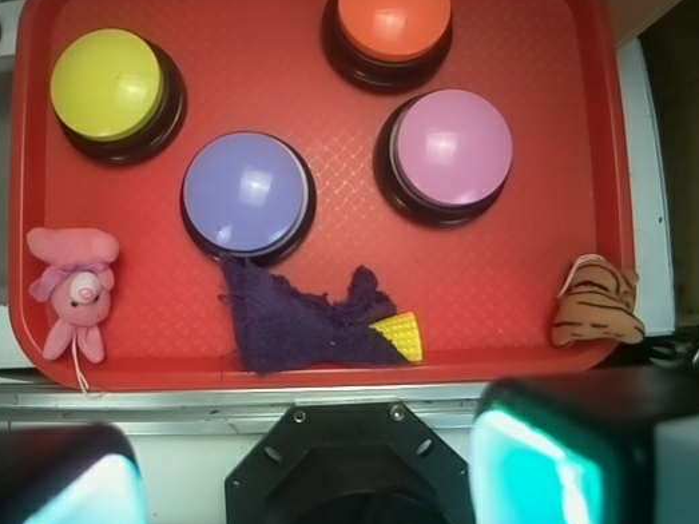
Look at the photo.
Prompt: Tell me the distance from the camera to the surface at column 286, row 395.
Response: About 0.266 m

Prompt: Guess how far the purple button at column 249, row 191 is from the lens. Don't guess: give "null" if it isn't shown.
Response: About 0.257 m

Prompt: Distance of the surface at column 594, row 266 from the lens?
Response: About 0.285 m

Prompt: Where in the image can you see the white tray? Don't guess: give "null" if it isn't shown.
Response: null

